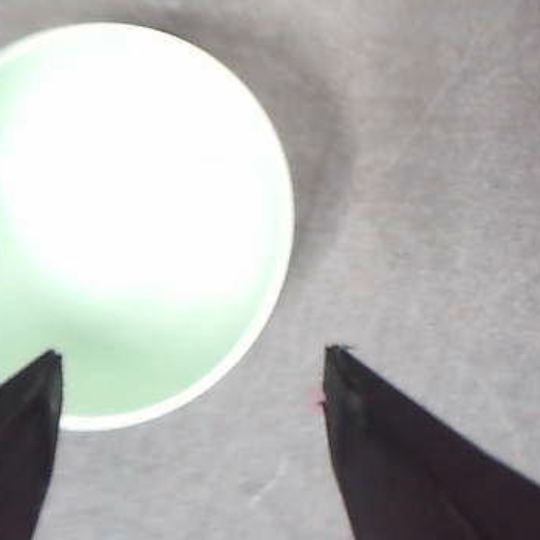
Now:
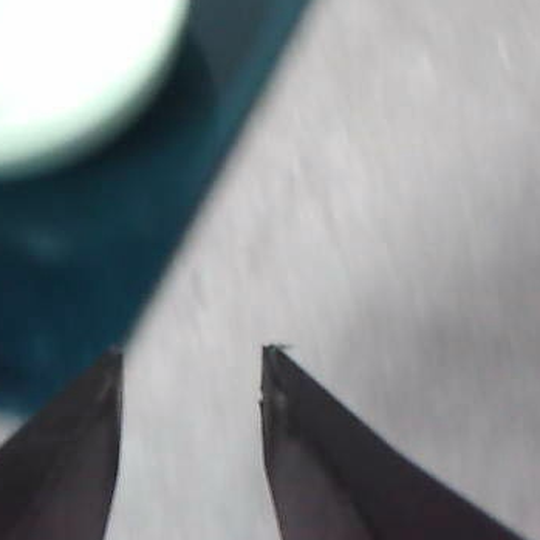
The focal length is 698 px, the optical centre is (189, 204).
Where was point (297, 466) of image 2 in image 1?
on the gripper
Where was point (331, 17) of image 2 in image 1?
out of view
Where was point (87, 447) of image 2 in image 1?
on the gripper
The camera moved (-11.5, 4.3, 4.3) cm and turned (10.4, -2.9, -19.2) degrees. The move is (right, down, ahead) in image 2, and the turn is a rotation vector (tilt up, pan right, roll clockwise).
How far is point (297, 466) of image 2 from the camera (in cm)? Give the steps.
Same point in image 1: it moves with the camera, so can't triangulate
Depth by eye ≈ 9.4 cm
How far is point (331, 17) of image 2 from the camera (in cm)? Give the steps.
Same point in image 1: out of view, so can't triangulate
Depth by eye ≈ 27.5 cm
